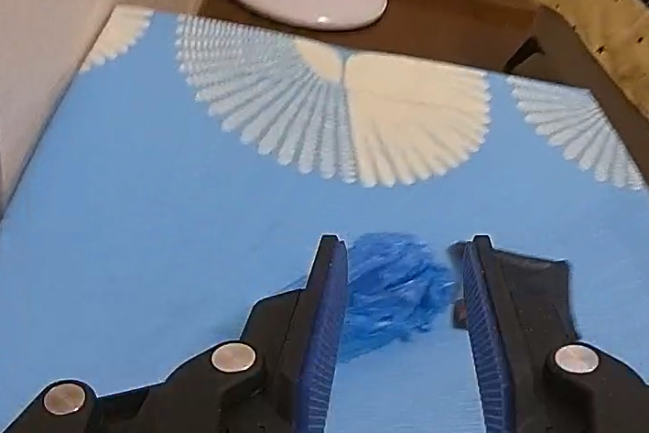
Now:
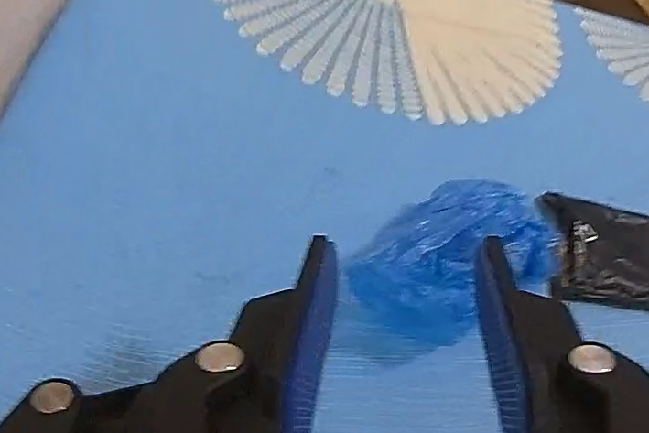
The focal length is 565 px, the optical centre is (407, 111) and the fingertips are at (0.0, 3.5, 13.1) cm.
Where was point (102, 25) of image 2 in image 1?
[96, 106]
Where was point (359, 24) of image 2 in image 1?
[309, 102]
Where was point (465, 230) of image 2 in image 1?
[371, 271]
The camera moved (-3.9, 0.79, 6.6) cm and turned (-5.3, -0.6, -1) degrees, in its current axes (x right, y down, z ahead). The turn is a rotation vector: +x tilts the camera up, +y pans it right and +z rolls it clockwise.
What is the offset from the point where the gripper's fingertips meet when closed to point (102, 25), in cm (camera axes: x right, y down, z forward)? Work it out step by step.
Same point in image 1: (96, 106)
Lens distortion: too large to triangulate
Estimated depth ≈ 26.3 cm
Right of the camera ≈ -16.0 cm
Down from the camera ≈ -4.5 cm
Offset = (right, down, depth) - fingertips = (-16.0, -4.5, 26.3) - (0.0, 3.5, 13.1) = (-16.0, -8.0, 13.2) cm
Between the fingers? no
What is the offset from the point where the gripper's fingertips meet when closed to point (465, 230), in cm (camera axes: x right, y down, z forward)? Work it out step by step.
Same point in image 1: (371, 271)
Lens distortion: small
Corrected for the turn = (371, 271) rotated by (5.3, 0.6, 1) degrees = (375, 215)
Parallax in x = 375 - 465 = -90 px
Pixels from centre = 375 - 407 = -32 px
Depth = (focal length * move right - pixels from centre * move ahead) / parallax = (565 * (-3.9) - (-32) * 6.6) / (-90) = (-2203.5 - (-211.2)) / (-90) = -1992.3 / (-90) = 22.1 cm
Right of the camera = (x - centre x) * depth / focal length = (465 - 407) * 22.1 / 565 = 2.3 cm
Down from the camera = (y - centre y) * depth / focal length = (230 - 111) * 22.1 / 565 = 4.7 cm
Offset = (right, down, depth) - fingertips = (2.3, 4.7, 22.1) - (0.0, 3.5, 13.1) = (2.3, 1.2, 9.0) cm
Between the fingers? no
